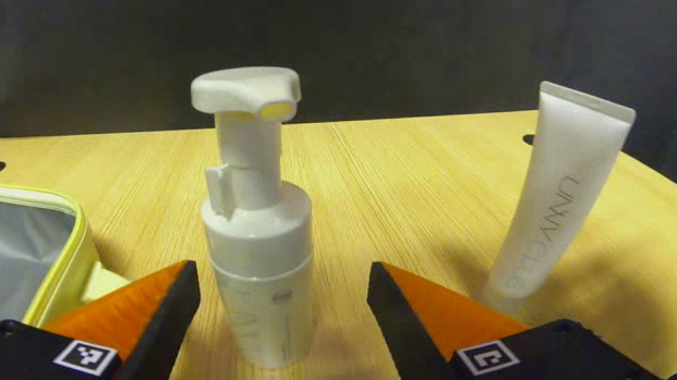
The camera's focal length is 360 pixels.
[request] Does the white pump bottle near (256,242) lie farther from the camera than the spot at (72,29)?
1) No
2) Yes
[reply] 1)
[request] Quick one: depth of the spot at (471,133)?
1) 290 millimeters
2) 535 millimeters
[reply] 2)
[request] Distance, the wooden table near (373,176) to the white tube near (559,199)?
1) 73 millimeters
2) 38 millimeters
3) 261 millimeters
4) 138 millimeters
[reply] 3)
